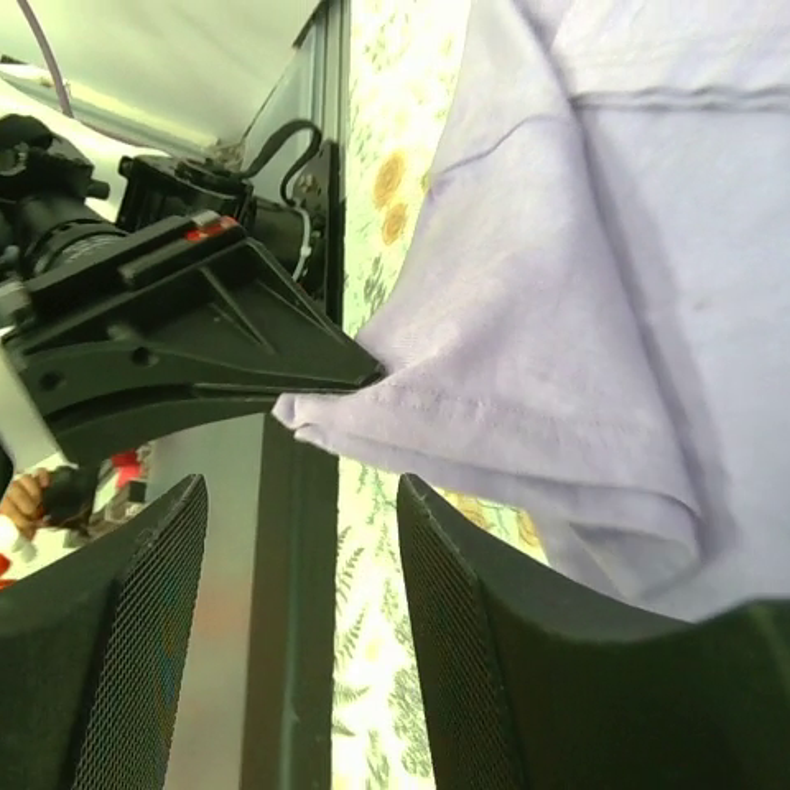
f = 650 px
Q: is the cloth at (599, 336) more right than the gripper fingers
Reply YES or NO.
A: YES
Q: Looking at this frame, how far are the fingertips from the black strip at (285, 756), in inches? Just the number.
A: 12.3
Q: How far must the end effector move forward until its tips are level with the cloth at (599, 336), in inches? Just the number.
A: 2.8
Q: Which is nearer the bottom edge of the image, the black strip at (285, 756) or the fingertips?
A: the black strip at (285, 756)
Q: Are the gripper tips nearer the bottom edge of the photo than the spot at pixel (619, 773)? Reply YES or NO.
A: NO
